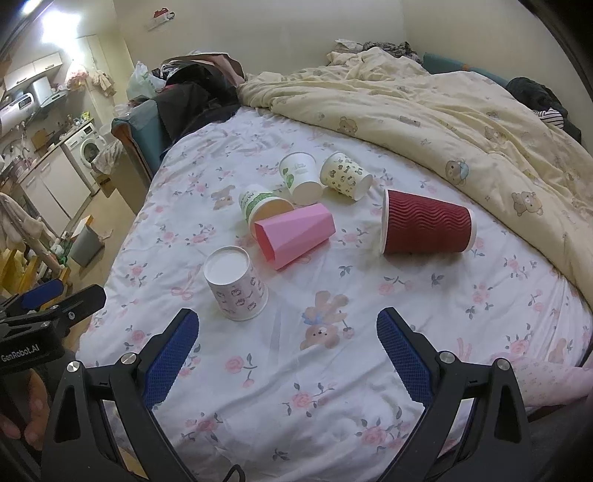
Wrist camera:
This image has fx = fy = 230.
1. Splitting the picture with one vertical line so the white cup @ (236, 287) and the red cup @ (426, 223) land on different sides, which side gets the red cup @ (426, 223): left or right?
Right
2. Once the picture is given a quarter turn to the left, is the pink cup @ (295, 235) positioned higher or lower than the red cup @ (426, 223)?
Lower
